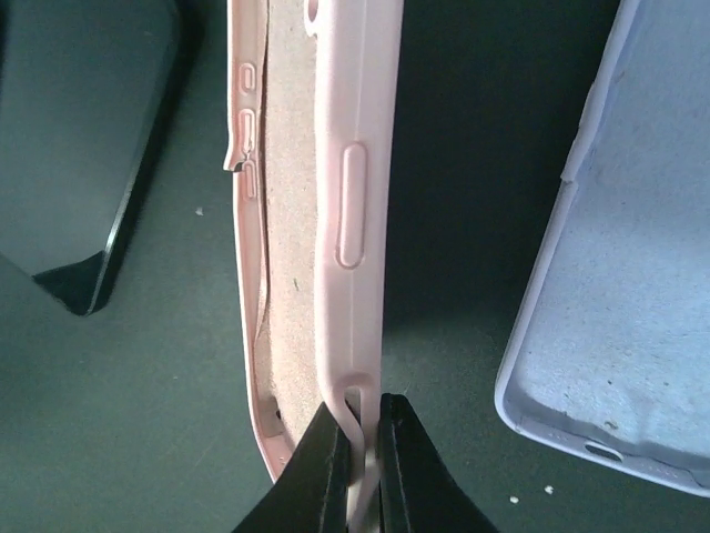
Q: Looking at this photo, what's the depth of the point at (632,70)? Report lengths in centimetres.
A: approx. 10.8 centimetres
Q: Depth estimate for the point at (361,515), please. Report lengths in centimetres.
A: approx. 7.9 centimetres
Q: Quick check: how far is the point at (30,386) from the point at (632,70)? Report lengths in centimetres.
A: approx. 30.9 centimetres
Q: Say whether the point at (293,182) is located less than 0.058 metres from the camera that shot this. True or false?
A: false
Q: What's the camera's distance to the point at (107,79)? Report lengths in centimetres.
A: approx. 15.7 centimetres
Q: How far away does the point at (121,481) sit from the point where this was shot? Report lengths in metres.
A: approx. 0.243 metres
